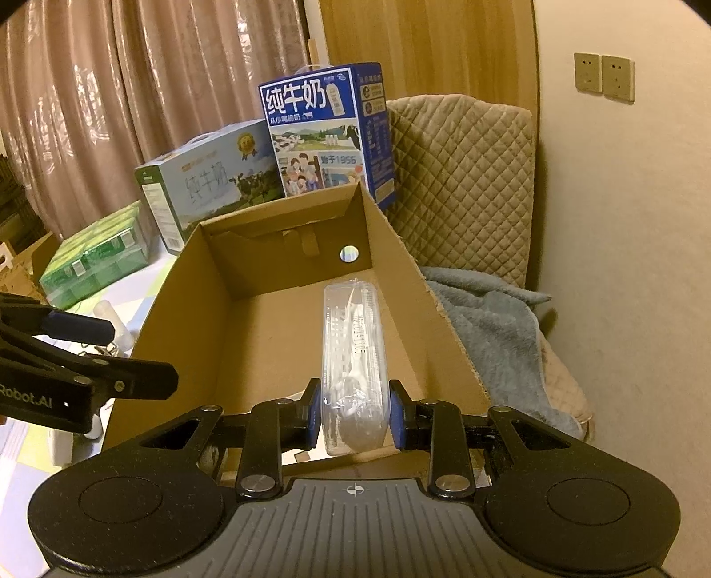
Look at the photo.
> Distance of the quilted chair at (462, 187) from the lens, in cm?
In this image, the depth of the quilted chair at (462, 187) is roughly 68.6 cm.
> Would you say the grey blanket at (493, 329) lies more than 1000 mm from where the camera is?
No.
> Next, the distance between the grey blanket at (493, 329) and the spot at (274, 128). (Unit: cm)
Measured point to point, the grey blanket at (493, 329) and the spot at (274, 128) are 60.7 cm apart.
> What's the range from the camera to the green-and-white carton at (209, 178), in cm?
From the lens, the green-and-white carton at (209, 178) is about 55.2 cm away.
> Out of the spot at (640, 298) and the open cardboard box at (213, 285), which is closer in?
Measured from the camera, the closer of the spot at (640, 298) and the open cardboard box at (213, 285) is the open cardboard box at (213, 285).
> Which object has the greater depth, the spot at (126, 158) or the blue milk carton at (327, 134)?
As for the spot at (126, 158) and the blue milk carton at (327, 134), the farther away is the spot at (126, 158).
